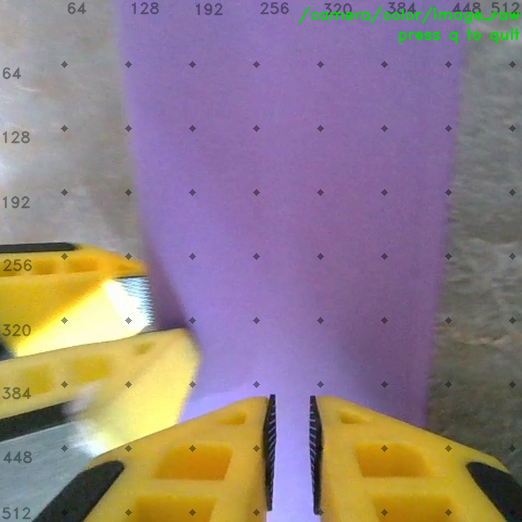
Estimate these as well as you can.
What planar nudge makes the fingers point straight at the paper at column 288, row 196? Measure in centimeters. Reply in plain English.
The in-plane displacement between the gripper axis and the paper at column 288, row 196 amounts to 0.1 cm to the left and 4.1 cm up.
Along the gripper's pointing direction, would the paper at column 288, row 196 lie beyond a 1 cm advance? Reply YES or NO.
YES
